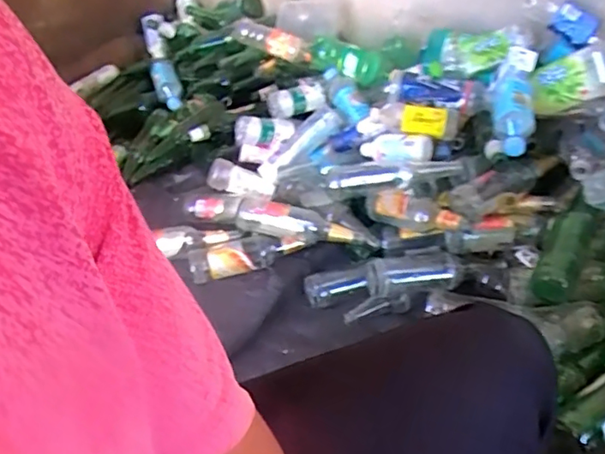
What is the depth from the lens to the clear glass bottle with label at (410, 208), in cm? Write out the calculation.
Edges: (366, 197), (467, 226)
Real size parallel to the image plane ≈ 19.9 cm
Apparent size = √((467 - 366)² + (226 - 197)²) = 105 px
Focal length ≈ 590 px
Depth = focal length · real size / apparent size = 590 · 19.9 / 105 = 111.8 cm
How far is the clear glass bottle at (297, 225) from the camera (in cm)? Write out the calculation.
Edges: (238, 211), (377, 239)
Real size parallel to the image plane ≈ 28.8 cm
Apparent size = √((377 - 238)² + (239 - 211)²) = 142 px
Depth = focal length · real size / apparent size = 590 · 28.8 / 142 = 119.7 cm
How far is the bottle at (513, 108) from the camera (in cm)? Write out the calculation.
Edges: (514, 46), (510, 157)
Real size parallel to the image plane ≈ 20.5 cm
Apparent size = √((514 - 510)² + (157 - 46)²) = 111 px
Depth = focal length · real size / apparent size = 590 · 20.5 / 111 = 109.0 cm
